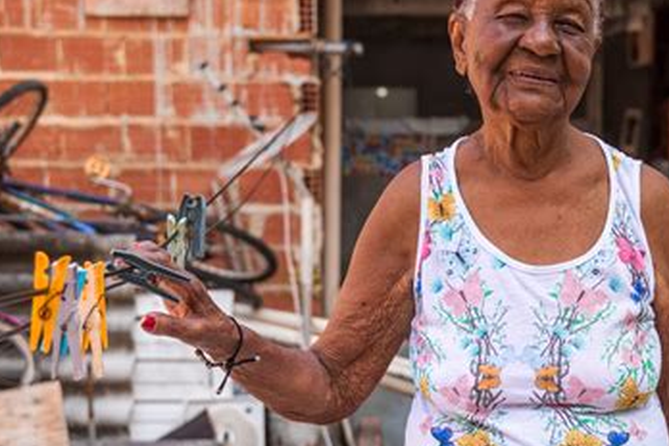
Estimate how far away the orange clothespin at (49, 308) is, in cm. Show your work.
Opposite edges: (48, 254), (32, 352)
Physical size ≈ 15.0 cm
Size in the image = sqrt((48 - 32)^2 + (352 - 254)^2) = 99 px
Focal length ≈ 860 px
Depth = focal length * physical size / size in the image = 860 * 15.0 / 99 = 130.3 cm
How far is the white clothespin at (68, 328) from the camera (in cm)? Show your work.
Opposite edges: (75, 263), (75, 378)
Physical size ≈ 17.8 cm
Size in the image = 378 - 263 = 115 px
Depth = focal length * physical size / size in the image = 860 * 17.8 / 115 = 133.1 cm
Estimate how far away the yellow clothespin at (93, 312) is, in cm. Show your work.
Opposite edges: (91, 262), (95, 379)
Physical size ≈ 18.6 cm
Size in the image = sqrt((95 - 91)^2 + (379 - 262)^2) = 117 px
Depth = focal length * physical size / size in the image = 860 * 18.6 / 117 = 136.7 cm
